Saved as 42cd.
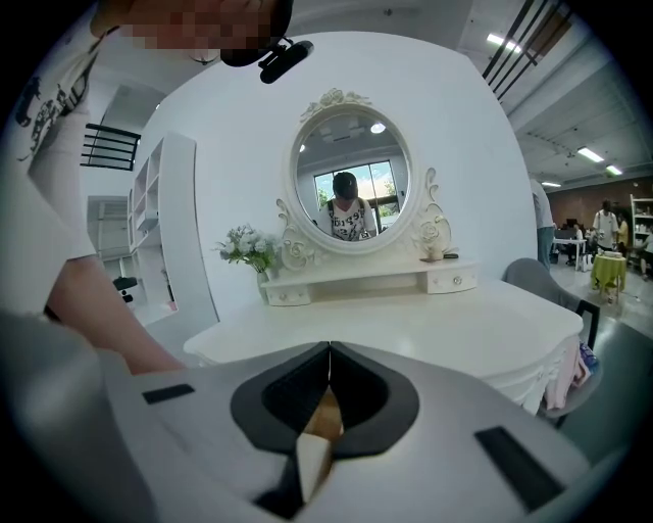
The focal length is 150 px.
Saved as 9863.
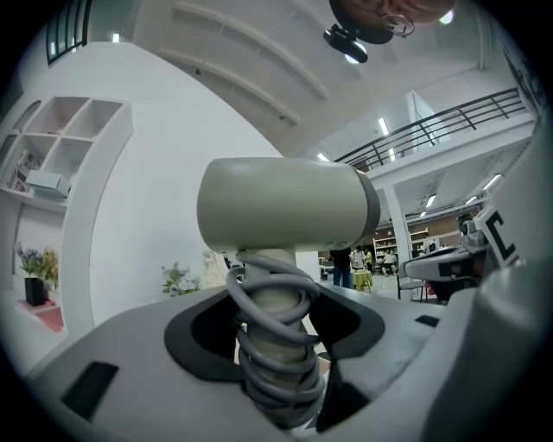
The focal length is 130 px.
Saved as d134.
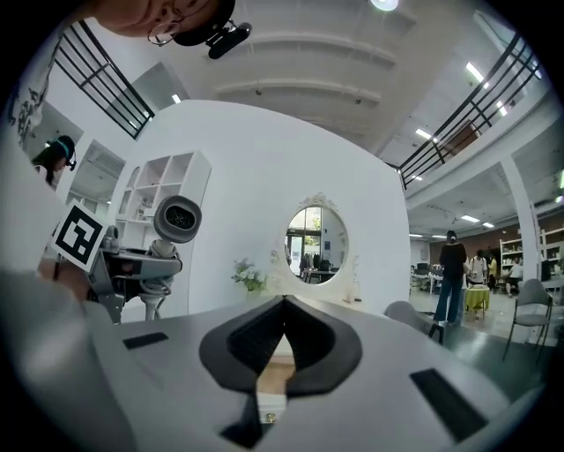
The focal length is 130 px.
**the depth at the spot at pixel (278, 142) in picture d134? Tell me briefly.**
Depth: 113.0 cm.

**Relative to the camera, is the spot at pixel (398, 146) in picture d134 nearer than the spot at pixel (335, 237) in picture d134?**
No.

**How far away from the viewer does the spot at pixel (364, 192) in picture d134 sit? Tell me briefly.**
About 100.3 cm.

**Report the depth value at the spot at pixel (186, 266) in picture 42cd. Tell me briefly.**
Roughly 71.8 cm.

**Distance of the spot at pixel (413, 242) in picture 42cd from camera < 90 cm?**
Yes.

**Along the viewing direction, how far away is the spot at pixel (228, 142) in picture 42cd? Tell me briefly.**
63.8 cm or so.

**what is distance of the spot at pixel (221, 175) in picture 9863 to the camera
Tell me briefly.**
Looks like 8.6 cm.

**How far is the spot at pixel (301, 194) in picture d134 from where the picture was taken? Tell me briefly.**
Maybe 99.4 cm.

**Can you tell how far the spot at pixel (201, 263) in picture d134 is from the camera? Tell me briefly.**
Maybe 92.3 cm.

